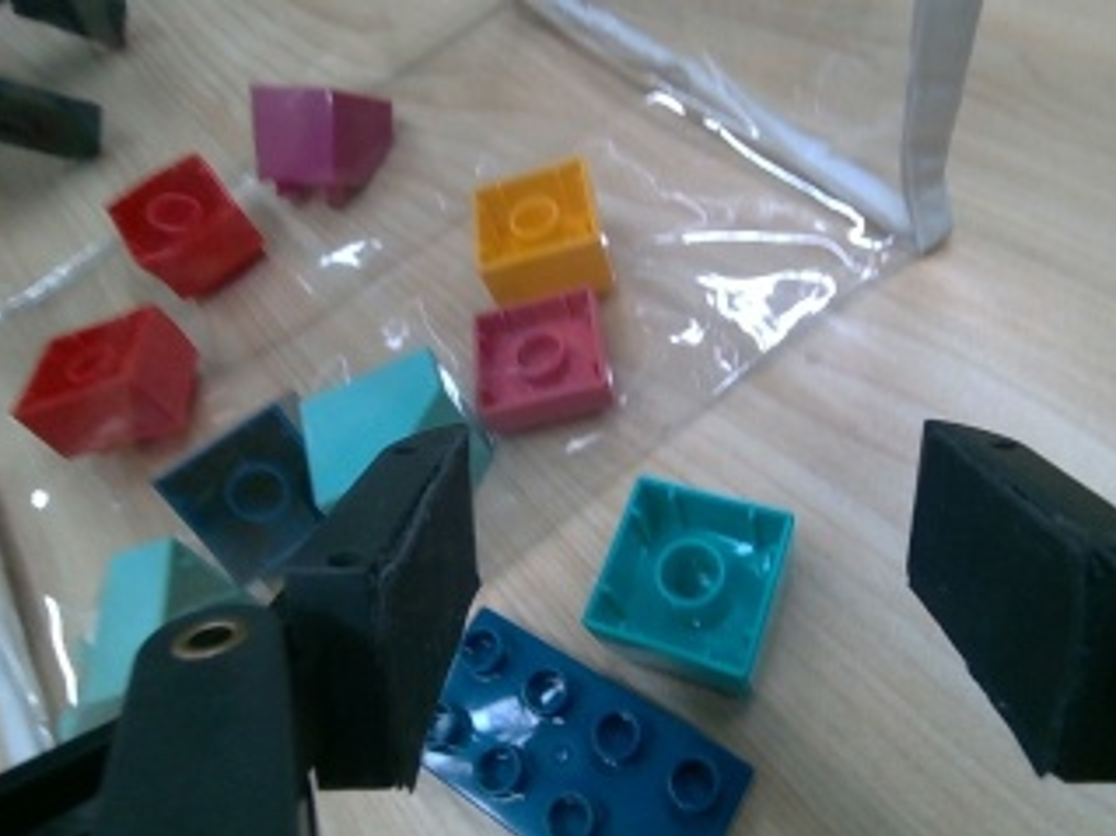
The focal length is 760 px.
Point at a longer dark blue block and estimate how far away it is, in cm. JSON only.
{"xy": [589, 750], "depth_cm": 14.0}
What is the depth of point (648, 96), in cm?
24.4
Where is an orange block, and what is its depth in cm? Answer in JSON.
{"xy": [540, 225], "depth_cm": 20.1}
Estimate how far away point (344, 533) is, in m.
0.074
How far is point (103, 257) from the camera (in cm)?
26.1
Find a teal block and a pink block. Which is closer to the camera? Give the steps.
Teal block: pixel (694, 578), depth ≈ 14.5 cm
Pink block: pixel (544, 358), depth ≈ 18.8 cm
Compare the depths: 14.5 < 18.8
Closer: teal block
